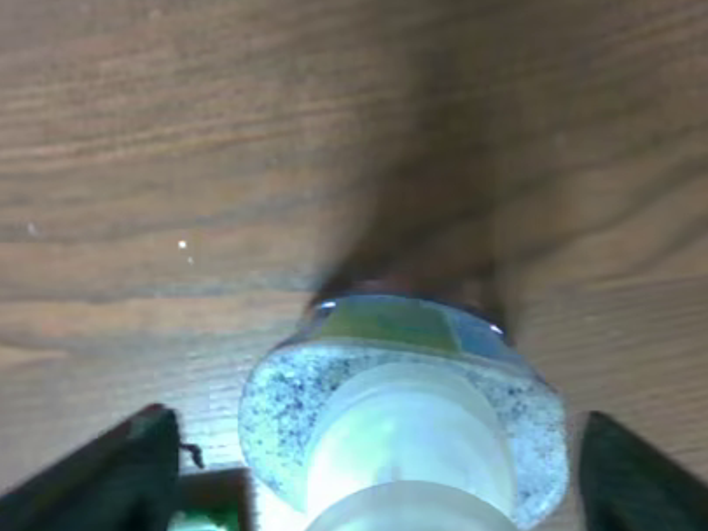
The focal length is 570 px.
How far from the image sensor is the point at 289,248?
0.23m

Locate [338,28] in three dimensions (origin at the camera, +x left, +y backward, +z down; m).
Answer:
(0.006, -0.225, -0.095)

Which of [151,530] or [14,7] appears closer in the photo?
[151,530]

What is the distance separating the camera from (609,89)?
0.22 metres

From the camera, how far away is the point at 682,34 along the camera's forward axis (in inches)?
8.46

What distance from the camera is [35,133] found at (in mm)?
237

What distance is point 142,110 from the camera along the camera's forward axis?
0.23 meters

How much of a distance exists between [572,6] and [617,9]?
0.70 inches

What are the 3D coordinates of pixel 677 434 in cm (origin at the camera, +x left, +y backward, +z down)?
(-13.2, -22.8, 6.9)

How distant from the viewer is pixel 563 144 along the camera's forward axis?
222mm

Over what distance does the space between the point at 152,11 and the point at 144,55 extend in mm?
18

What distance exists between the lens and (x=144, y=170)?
0.23m

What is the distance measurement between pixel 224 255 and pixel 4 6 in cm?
13.8

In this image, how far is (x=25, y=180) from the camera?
23.9cm

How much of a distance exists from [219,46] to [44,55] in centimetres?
7.4

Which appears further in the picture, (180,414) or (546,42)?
(180,414)

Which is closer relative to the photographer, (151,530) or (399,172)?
(151,530)
